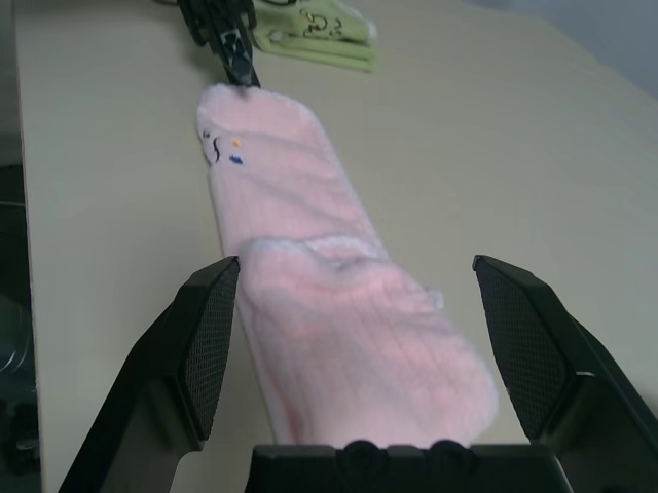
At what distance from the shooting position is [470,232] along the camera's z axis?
355 millimetres

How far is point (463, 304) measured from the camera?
30.6cm

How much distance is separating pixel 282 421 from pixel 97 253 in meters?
0.15

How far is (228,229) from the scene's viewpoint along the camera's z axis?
28.5 cm

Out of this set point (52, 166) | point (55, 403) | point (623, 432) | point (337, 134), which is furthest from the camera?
point (337, 134)

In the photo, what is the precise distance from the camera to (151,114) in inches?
13.29

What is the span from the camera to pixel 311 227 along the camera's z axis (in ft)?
1.00

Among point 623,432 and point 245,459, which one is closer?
point 623,432

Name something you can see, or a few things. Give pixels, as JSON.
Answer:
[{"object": "towel", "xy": [330, 308]}]

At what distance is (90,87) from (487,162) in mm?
379

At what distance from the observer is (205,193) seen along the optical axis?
0.30 meters

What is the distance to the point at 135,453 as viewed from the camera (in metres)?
0.07

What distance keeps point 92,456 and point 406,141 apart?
387mm

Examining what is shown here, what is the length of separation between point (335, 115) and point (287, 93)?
0.06 m

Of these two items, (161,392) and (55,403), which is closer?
(161,392)

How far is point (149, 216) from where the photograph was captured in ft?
0.91

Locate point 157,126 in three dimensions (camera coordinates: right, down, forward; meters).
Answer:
(-0.136, -0.098, 0.331)

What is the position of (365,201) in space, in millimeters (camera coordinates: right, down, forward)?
(35, -37, 339)
